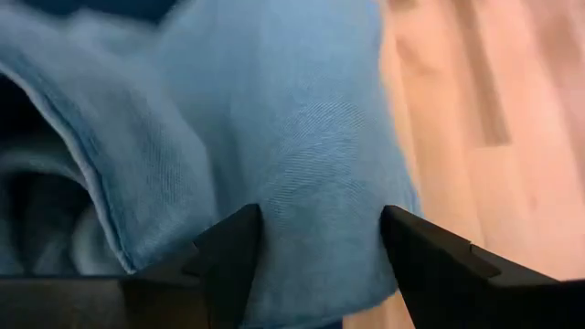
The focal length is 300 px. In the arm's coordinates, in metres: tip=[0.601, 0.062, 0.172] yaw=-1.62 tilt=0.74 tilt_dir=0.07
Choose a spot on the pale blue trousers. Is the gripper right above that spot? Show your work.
Pale blue trousers: at (292, 145)
Spot straight below the gripper: (322, 219)
Gap right in the image ≈ -0.010 m
Gap up in the image ≈ 0.027 m
Image right, in the arm's axes = (cos(yaw), sin(yaw)) = (cos(-1.62), sin(-1.62)) = (-0.049, -0.999)
Image up, in the arm's axes = (-sin(yaw), cos(yaw)) = (0.999, -0.049)
Move = gap right × image right + gap up × image up = -0.010 × (-0.049, -0.999) + 0.027 × (0.999, -0.049) = (0.027, 0.009) m
New position = tip + move = (0.601, 0.062) + (0.027, 0.009) = (0.628, 0.071) m
Distance to move = √(0.027² + 0.009²) = 0.028 m
Lined up (within 0.02 m)? 0.028 ≥ 0.02, so no
